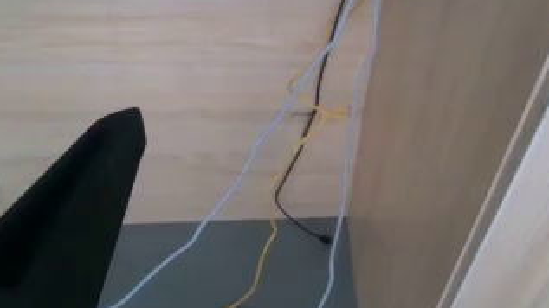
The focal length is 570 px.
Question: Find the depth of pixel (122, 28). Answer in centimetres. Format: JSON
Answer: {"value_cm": 93.8}

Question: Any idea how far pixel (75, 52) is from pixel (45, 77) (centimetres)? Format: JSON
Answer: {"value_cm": 7.8}

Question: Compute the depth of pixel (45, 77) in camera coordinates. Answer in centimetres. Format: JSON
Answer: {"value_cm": 100.6}

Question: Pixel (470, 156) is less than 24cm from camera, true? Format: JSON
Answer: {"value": false}

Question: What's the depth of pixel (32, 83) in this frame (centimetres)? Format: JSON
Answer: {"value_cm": 101.5}

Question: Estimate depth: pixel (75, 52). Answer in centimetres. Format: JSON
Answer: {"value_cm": 97.0}

